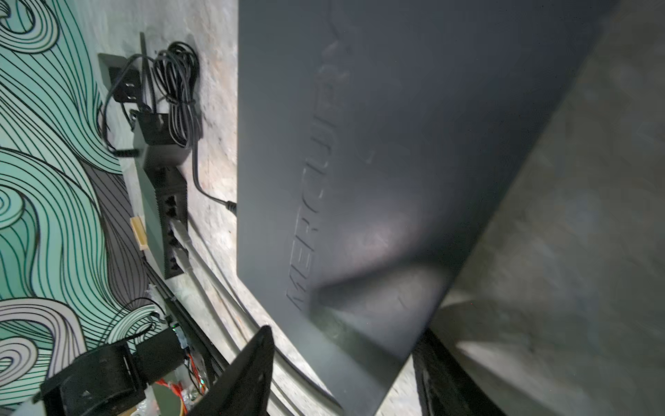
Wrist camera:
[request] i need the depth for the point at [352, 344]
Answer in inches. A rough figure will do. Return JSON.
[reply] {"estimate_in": 4}
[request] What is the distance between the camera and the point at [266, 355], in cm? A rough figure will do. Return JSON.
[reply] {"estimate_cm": 9}
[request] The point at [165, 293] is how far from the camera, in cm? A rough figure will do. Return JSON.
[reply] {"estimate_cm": 48}
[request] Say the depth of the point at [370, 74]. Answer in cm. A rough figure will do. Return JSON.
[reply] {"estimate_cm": 6}
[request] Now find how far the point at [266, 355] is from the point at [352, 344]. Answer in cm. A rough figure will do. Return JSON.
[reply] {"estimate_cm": 3}
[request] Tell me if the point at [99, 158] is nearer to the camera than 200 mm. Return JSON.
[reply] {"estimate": false}
